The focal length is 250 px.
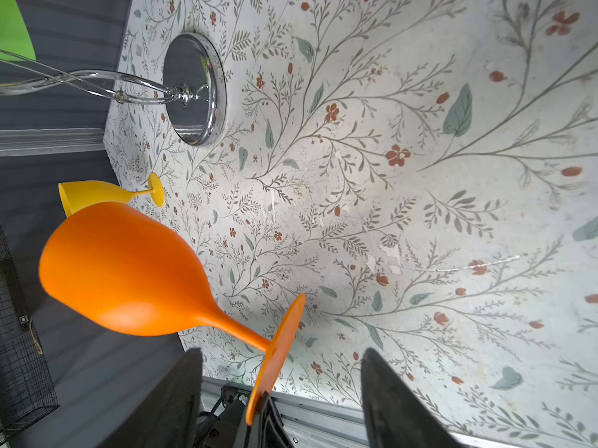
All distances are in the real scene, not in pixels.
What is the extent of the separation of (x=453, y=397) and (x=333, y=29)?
1.113 ft

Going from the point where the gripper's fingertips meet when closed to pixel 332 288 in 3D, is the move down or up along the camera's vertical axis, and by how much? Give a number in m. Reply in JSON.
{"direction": "down", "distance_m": 0.024}

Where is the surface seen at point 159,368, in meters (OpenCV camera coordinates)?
(-0.398, 0.384, 0.693)

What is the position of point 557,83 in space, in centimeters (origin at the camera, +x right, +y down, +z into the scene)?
(15.3, -7.8, 15.9)

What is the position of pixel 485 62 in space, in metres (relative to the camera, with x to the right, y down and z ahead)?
(0.123, -0.101, 0.175)

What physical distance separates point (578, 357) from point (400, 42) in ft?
0.806

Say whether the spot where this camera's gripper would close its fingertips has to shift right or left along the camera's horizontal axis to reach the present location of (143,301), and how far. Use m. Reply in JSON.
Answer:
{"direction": "left", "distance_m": 0.092}

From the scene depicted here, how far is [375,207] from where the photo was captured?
248 millimetres

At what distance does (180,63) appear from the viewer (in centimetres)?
34.8

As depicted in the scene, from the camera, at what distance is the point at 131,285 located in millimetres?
154

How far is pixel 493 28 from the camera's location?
168 millimetres

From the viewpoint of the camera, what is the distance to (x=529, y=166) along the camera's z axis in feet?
0.579

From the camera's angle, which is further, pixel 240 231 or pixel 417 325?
pixel 240 231

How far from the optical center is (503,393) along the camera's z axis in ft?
0.733

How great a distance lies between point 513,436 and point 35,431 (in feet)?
2.740

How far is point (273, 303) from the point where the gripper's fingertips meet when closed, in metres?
0.305

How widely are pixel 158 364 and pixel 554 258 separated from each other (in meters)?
0.847

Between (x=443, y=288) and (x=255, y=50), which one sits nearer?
(x=443, y=288)

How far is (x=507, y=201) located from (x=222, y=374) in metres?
0.620

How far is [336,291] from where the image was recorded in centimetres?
30.7

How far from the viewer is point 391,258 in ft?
0.827

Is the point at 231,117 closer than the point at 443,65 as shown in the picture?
No

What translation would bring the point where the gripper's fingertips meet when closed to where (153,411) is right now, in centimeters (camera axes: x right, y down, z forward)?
(-2.8, -0.4, -3.4)

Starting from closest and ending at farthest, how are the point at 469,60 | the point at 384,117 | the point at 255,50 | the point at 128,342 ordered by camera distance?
the point at 469,60, the point at 384,117, the point at 255,50, the point at 128,342

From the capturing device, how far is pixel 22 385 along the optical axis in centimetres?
49.9

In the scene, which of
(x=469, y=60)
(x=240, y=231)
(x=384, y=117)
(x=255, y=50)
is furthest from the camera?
(x=240, y=231)
